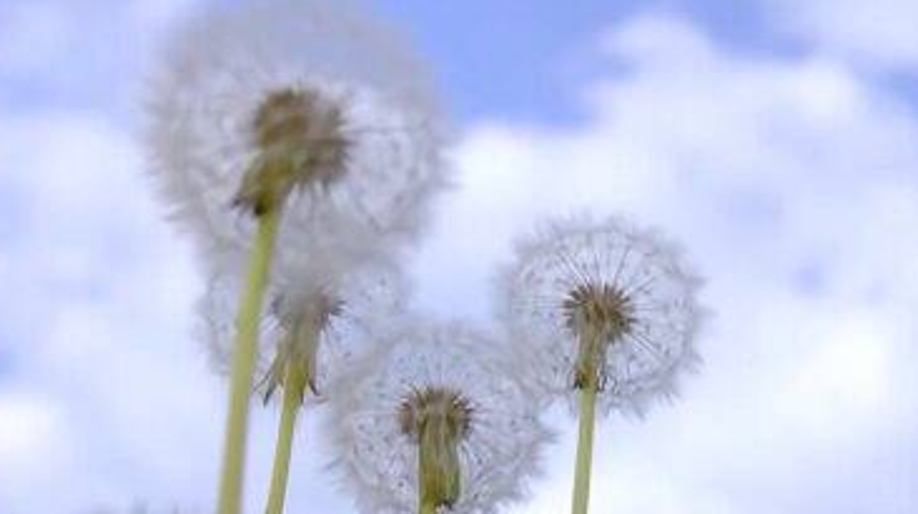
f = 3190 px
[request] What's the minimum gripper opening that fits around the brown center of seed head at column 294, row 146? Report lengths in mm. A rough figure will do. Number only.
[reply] 16
